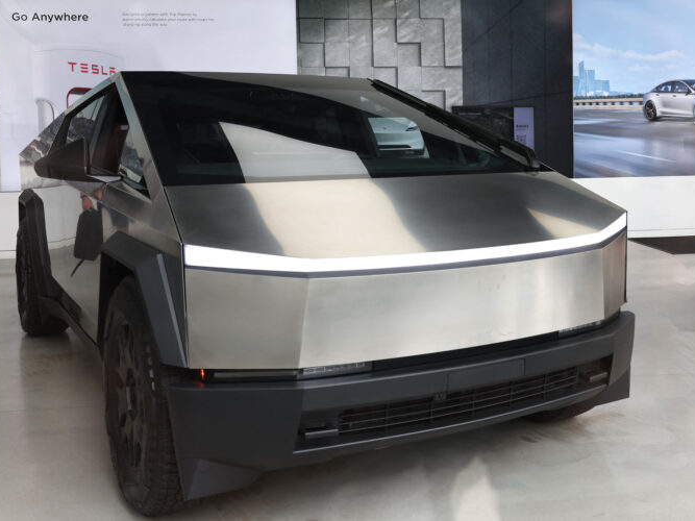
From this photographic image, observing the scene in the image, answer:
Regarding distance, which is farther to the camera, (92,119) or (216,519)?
(92,119)

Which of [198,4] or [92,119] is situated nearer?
[92,119]

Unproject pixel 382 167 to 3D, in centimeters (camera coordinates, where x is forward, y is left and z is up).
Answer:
(228, -10, 27)

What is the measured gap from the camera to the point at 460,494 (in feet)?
7.04

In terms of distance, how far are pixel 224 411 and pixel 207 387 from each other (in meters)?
0.06

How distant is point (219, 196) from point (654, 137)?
7418mm

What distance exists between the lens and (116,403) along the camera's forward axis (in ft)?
7.11

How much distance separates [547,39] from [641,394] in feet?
19.3

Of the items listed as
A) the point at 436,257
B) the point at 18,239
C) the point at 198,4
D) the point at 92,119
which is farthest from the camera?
the point at 198,4

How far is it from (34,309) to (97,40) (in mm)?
4242

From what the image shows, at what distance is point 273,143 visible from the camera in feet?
7.47

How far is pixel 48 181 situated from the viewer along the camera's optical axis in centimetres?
313

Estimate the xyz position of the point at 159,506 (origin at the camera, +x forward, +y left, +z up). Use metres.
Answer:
(1.95, 0.47, -0.62)

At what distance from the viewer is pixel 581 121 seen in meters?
8.05

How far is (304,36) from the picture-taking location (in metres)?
7.72

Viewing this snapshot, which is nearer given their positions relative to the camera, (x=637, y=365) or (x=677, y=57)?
(x=637, y=365)

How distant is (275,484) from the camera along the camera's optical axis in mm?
2225

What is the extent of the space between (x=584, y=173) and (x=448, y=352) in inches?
266

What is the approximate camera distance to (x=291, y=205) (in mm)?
1908

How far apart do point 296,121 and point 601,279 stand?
1.03 meters

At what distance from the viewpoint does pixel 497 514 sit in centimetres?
203

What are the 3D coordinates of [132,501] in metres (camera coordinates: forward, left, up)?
(2.04, 0.56, -0.63)

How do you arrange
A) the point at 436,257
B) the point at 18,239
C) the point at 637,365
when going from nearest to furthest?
1. the point at 436,257
2. the point at 637,365
3. the point at 18,239
